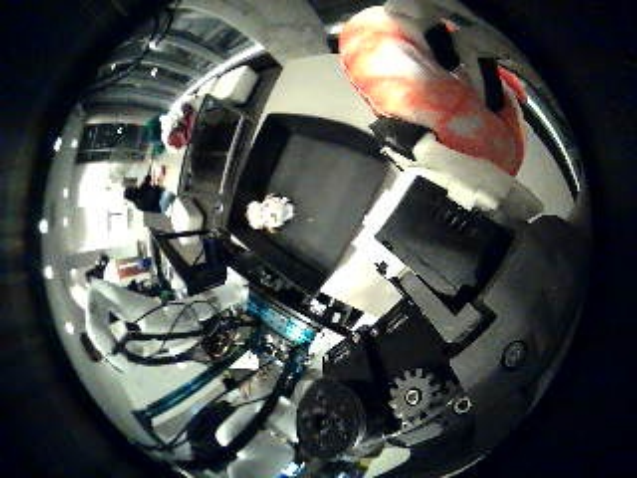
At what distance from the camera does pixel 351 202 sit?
16.89 inches

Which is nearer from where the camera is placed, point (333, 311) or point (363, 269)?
point (363, 269)

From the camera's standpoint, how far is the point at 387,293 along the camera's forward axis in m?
0.422

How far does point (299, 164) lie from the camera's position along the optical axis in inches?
18.92

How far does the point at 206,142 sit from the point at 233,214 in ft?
7.986

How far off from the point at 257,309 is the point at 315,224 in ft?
1.444

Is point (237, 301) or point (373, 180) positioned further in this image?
point (237, 301)

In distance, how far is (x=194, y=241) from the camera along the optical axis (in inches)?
71.74

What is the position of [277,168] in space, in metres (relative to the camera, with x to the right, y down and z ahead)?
(-0.141, -0.250, 0.515)

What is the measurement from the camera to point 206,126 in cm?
180.0

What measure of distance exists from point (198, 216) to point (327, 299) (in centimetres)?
214.4

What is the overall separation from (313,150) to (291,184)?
137 millimetres

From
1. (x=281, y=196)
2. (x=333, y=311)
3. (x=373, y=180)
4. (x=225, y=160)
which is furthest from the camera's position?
(x=225, y=160)

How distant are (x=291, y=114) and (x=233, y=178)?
5.110ft

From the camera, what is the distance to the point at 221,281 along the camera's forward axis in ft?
2.403

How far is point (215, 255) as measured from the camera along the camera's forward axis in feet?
4.170

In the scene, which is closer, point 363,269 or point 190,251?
point 363,269

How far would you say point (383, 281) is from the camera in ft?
1.391

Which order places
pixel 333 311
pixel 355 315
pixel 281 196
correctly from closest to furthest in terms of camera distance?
1. pixel 281 196
2. pixel 333 311
3. pixel 355 315

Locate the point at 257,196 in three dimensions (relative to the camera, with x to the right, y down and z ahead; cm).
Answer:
(-21.5, -14.7, 52.2)

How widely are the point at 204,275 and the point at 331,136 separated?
859 millimetres

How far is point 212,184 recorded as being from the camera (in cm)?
174.4

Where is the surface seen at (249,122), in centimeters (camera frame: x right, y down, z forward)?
(-78.4, -134.6, 141.0)
